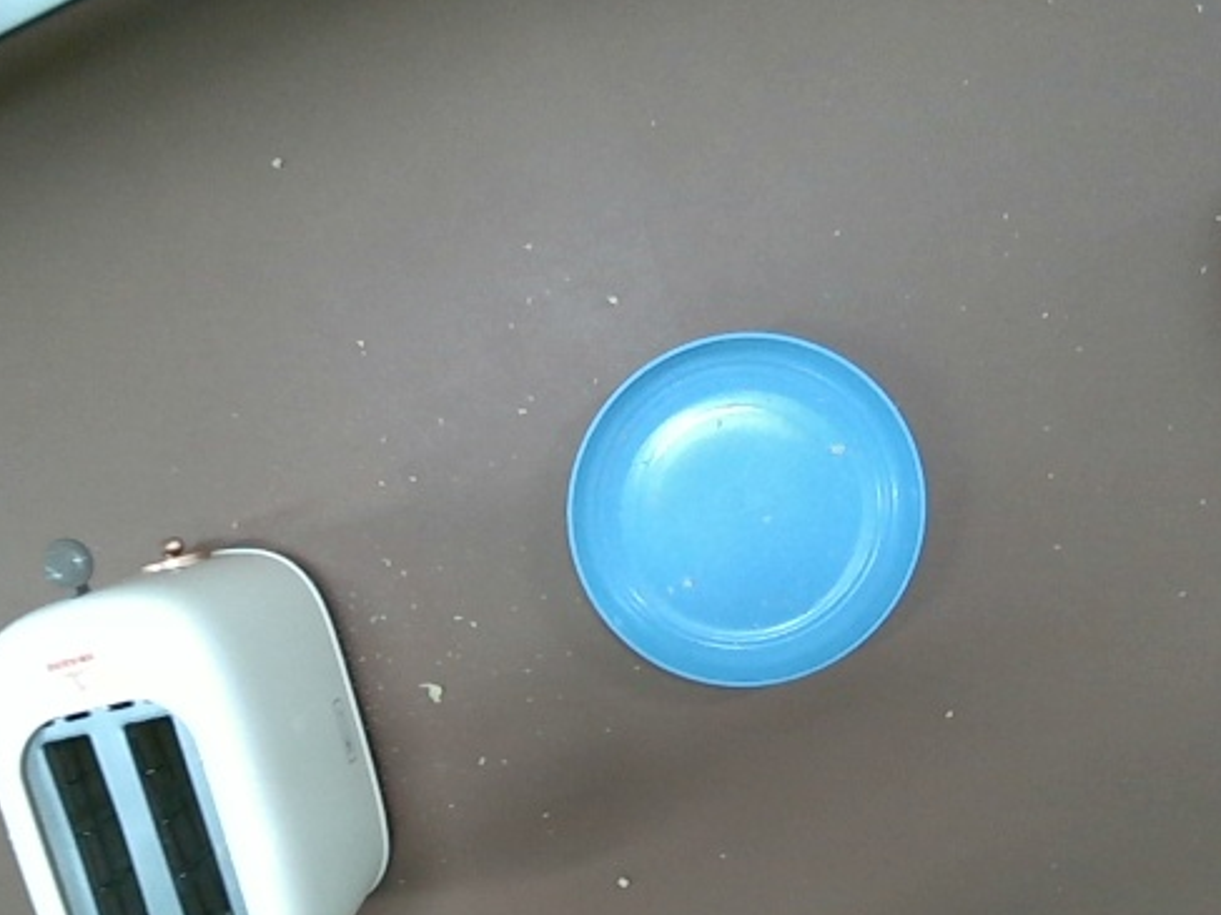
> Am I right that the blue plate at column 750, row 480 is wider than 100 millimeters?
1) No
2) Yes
2
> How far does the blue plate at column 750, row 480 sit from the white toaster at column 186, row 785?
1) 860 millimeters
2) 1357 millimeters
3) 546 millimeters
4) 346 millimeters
4
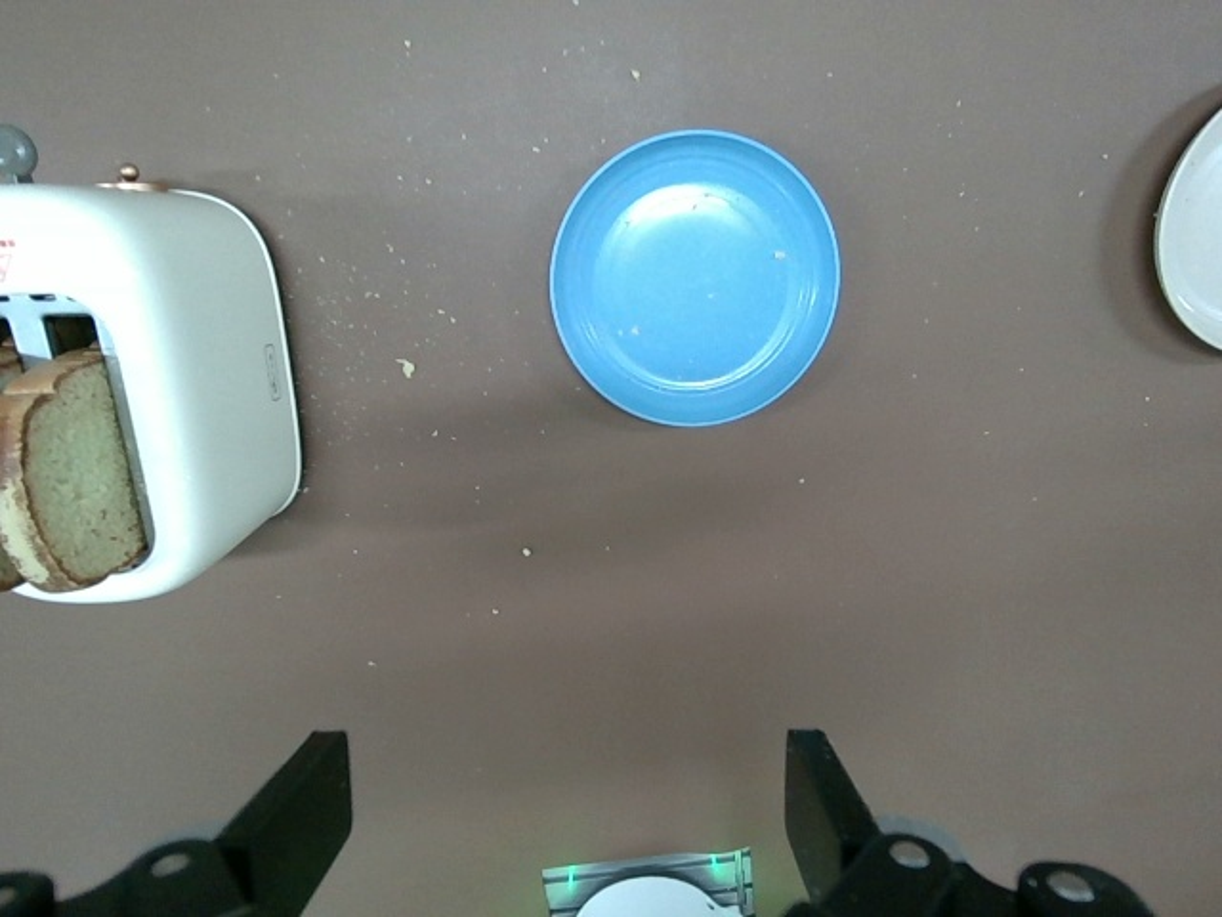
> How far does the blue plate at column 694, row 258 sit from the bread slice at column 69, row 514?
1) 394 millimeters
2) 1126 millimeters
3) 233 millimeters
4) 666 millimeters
1
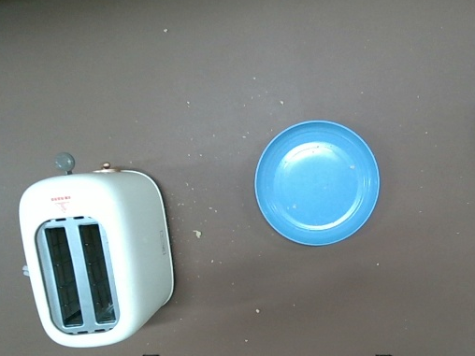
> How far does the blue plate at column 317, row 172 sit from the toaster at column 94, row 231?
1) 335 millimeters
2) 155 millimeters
1
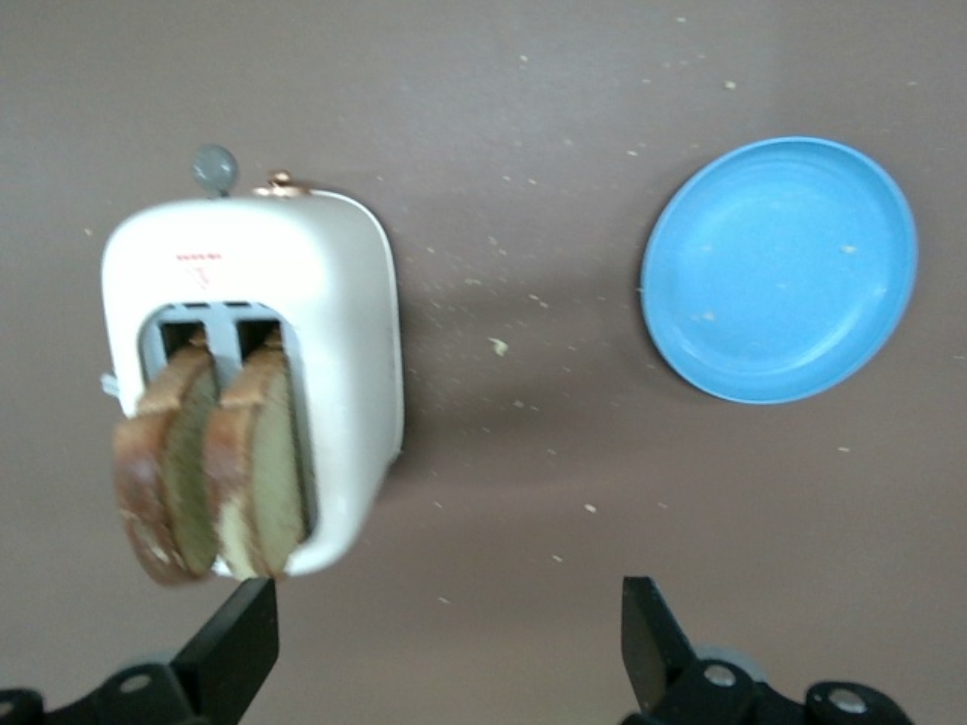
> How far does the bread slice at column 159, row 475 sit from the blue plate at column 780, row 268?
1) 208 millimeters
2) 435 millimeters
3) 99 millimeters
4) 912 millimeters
2
